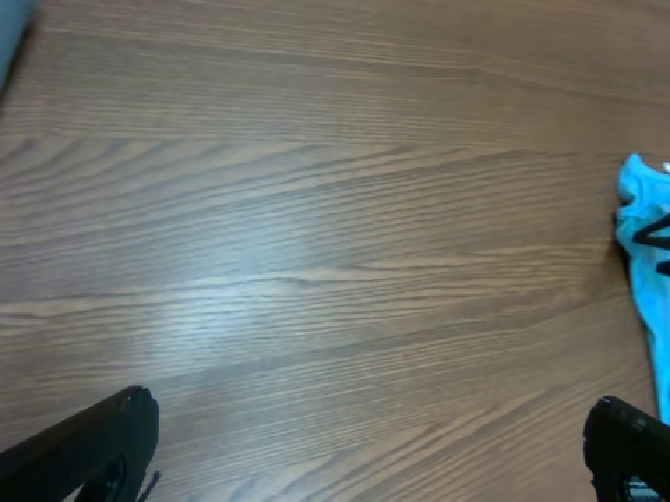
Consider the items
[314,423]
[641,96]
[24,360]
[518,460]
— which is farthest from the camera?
[641,96]

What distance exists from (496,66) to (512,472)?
1.548 feet

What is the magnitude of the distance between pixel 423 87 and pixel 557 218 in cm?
23.2

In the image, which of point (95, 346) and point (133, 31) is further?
point (133, 31)

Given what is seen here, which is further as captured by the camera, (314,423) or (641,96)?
(641,96)

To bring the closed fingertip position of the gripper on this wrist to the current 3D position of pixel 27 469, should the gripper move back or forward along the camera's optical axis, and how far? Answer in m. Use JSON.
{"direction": "back", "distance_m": 0.030}

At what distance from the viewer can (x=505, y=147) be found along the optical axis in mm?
531

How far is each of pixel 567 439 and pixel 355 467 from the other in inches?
10.34

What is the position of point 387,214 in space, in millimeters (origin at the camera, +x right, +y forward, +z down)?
(53, 455, -37)

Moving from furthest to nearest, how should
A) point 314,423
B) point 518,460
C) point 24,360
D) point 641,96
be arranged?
point 641,96 → point 518,460 → point 314,423 → point 24,360

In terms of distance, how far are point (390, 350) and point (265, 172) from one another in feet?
0.665

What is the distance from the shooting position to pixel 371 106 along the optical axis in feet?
1.543

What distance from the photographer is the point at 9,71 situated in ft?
1.171

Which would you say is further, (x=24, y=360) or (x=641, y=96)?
(x=641, y=96)

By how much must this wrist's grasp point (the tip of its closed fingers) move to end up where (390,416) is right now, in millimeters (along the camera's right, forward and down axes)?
(45, 325, 120)

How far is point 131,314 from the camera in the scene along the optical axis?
358 mm

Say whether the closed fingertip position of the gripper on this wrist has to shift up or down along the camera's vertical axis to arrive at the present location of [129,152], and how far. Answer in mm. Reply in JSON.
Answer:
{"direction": "up", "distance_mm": 113}

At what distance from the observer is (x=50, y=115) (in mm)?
362

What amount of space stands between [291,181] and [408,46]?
0.220 m

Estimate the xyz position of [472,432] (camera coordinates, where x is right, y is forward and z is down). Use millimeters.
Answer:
(140, 448, 185)

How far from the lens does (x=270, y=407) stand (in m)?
0.383

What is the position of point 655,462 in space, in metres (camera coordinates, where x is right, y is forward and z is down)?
(0.052, 0.069, 0.034)

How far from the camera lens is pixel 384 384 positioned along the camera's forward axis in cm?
42.3

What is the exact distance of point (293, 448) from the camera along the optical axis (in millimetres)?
384

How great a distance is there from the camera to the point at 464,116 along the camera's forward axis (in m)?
0.515

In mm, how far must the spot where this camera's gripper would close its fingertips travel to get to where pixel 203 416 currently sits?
306

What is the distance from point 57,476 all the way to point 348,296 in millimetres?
359
